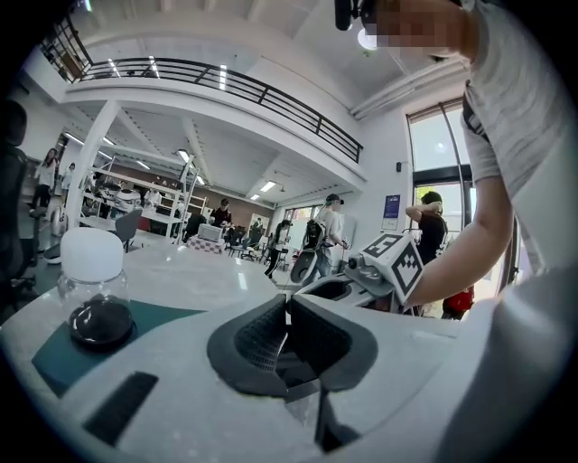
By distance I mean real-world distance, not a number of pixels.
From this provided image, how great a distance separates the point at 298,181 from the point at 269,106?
2.207 m

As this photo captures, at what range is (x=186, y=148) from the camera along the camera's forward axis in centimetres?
281.7

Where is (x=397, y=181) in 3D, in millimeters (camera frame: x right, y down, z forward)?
(2124, -943, 2172)

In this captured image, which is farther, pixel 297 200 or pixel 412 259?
pixel 297 200

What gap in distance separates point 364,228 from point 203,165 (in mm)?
4873

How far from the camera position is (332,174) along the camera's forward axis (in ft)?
8.391

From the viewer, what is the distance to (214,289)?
42.6cm

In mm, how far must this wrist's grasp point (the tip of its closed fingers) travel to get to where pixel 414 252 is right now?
163

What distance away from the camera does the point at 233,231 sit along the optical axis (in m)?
4.894

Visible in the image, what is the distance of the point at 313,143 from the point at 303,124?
2.134ft

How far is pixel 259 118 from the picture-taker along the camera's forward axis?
71.06 inches

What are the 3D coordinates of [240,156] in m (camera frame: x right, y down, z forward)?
(-1.246, -1.862, 3.148)

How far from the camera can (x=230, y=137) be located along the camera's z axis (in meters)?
2.398

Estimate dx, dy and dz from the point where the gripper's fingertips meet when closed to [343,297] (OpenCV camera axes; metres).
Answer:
(0.061, 0.034, 0.046)

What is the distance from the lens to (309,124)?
2.436m

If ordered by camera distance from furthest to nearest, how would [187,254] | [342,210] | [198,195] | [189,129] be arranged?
[198,195]
[342,210]
[189,129]
[187,254]

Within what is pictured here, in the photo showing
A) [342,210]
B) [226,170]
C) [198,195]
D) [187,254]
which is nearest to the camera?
[187,254]

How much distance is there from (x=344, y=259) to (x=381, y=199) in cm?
146.9

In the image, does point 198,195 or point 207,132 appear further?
point 198,195

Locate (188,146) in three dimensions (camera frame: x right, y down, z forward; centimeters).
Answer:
(-261.3, -213.8, 272.9)

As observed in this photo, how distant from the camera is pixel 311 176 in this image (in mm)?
3506

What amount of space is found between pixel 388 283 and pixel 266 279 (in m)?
0.652

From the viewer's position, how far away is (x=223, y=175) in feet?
14.982

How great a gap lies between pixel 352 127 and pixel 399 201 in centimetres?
247.4

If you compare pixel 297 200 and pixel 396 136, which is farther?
pixel 297 200

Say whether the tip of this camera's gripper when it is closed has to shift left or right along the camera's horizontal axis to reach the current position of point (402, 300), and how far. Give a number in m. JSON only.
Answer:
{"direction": "right", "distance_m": 0.133}

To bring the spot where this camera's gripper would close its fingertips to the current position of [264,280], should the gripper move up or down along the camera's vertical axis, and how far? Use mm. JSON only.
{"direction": "down", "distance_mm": 216}
